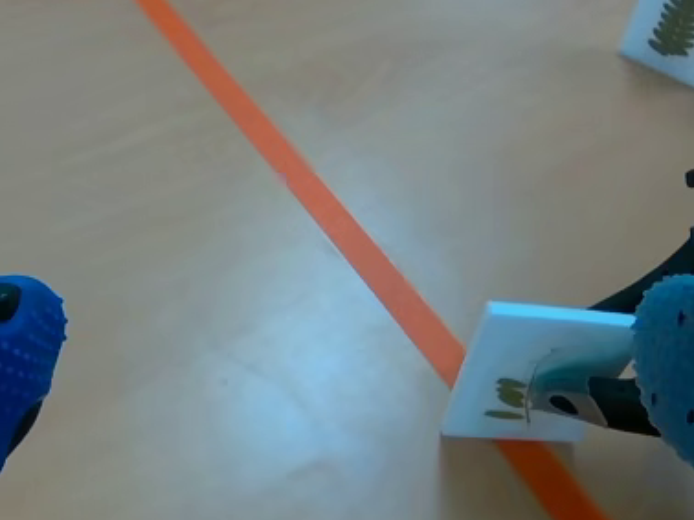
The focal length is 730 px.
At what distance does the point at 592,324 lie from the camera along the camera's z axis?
267 mm

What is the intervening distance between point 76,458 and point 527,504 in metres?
0.20

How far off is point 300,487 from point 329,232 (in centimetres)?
14.3

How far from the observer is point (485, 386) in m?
0.30

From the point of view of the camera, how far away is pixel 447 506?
30.9 centimetres

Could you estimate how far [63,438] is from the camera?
12.26 inches

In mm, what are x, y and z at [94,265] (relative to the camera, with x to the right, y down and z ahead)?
(-132, 3, 369)

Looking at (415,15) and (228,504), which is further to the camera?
(415,15)

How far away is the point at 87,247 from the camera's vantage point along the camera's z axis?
0.38 meters

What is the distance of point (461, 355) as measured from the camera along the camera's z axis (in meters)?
0.35

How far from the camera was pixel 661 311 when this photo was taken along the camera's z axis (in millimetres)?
110

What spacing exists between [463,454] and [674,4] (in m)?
0.34

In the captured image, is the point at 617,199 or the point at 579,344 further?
the point at 617,199

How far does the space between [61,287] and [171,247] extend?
0.06m

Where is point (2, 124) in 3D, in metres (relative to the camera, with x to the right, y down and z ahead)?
(-0.210, -0.083, 0.427)

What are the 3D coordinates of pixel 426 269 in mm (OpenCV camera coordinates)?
(41, 5, 385)

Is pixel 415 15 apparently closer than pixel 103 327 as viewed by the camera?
No

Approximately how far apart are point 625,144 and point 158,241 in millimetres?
289

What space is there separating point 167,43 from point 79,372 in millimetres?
251

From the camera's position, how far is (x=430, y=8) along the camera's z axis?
531 mm

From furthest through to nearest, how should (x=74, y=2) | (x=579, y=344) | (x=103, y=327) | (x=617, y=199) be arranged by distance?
(x=74, y=2), (x=617, y=199), (x=103, y=327), (x=579, y=344)

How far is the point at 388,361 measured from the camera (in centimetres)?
35.0

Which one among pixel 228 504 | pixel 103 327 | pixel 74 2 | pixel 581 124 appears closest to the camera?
pixel 228 504
